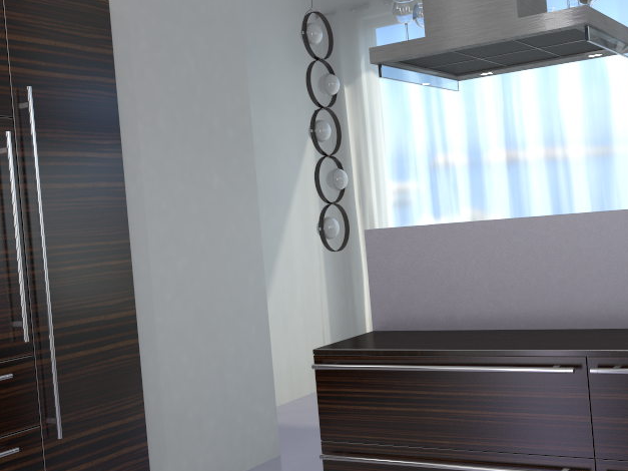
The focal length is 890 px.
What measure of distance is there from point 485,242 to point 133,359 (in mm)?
1794

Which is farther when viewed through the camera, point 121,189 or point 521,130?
point 521,130

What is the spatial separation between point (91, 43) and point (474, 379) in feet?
7.80

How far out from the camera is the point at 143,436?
431 cm

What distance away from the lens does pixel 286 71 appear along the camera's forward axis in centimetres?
707

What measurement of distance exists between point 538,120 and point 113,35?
331cm

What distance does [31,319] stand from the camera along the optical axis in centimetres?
383

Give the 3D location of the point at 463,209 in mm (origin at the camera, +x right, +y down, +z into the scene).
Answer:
(1156, -198, 6822)

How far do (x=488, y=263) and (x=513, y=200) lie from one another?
3.10 m

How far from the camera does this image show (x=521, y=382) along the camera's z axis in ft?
9.97

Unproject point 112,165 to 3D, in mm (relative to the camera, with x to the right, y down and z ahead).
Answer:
(-947, -329, 4254)

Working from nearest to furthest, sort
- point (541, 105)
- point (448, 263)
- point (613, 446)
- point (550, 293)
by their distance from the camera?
1. point (613, 446)
2. point (550, 293)
3. point (448, 263)
4. point (541, 105)

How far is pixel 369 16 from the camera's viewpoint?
719 centimetres

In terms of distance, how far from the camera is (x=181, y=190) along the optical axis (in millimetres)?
4725

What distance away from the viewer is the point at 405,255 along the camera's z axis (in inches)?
150

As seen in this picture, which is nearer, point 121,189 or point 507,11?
point 507,11

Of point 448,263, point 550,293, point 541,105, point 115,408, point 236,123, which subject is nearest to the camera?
point 550,293

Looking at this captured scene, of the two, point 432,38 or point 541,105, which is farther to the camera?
point 541,105

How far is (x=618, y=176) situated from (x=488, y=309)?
3.03 metres

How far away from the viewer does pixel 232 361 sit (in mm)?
4979

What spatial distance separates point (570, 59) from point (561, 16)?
849 mm

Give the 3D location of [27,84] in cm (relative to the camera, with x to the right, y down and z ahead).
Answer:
(-123, -65, 388)

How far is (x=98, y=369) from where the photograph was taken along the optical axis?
13.5 feet
